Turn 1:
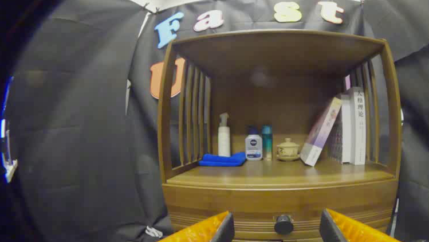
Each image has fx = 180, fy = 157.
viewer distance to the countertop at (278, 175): 400 mm
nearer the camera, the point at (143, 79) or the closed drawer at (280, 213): the closed drawer at (280, 213)
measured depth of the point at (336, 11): 1024 mm
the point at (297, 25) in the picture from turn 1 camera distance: 1089 mm
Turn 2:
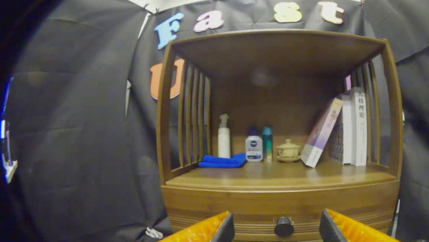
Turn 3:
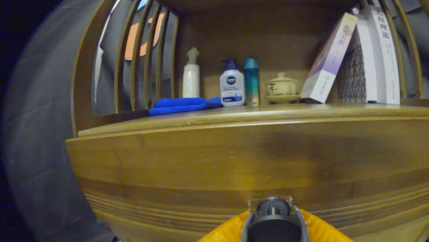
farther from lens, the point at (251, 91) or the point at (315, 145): the point at (251, 91)
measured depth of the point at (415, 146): 91 mm
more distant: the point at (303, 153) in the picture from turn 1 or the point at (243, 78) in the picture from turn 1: the point at (243, 78) in the picture from turn 1
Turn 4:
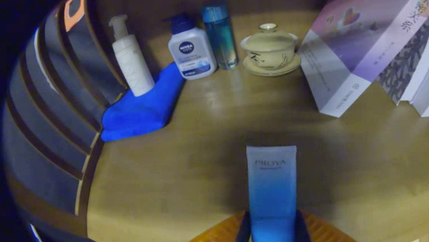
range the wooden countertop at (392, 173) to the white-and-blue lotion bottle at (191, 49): 303 mm
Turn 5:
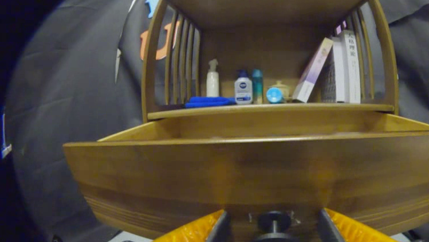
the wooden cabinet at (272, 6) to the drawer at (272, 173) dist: 591 mm
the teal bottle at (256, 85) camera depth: 633 mm
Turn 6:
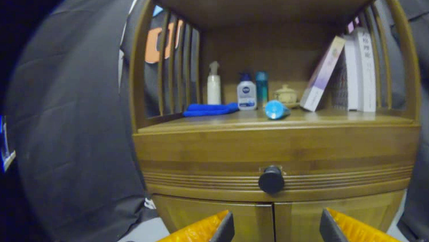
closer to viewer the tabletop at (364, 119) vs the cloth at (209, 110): the tabletop
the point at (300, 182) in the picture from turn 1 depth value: 318 mm
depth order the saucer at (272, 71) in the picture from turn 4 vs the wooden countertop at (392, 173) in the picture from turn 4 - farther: the saucer
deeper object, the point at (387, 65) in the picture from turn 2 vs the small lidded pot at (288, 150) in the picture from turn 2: the small lidded pot at (288, 150) in the picture from turn 2
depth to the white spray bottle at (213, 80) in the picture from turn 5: 652 mm
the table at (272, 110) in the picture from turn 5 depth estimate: 320 mm
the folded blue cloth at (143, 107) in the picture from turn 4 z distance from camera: 257 mm
